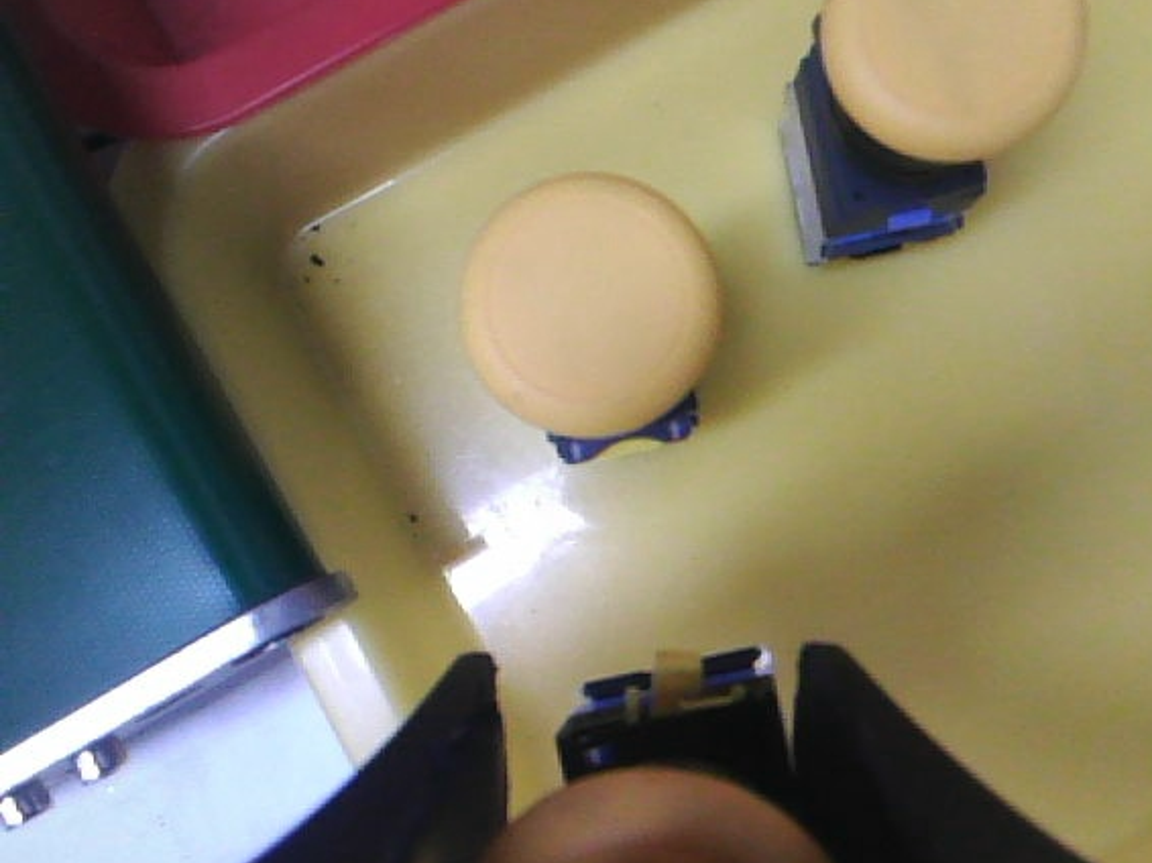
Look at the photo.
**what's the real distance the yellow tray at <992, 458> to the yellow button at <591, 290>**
11.6cm

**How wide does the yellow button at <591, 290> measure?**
3.8cm

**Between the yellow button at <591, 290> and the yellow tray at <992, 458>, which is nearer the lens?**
The yellow button

